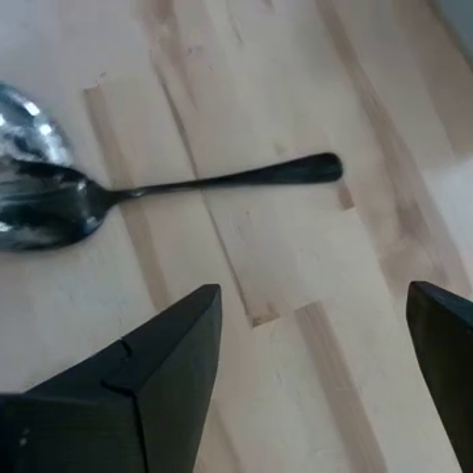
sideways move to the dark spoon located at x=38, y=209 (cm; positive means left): +12.2
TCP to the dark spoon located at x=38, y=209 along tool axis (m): 0.089
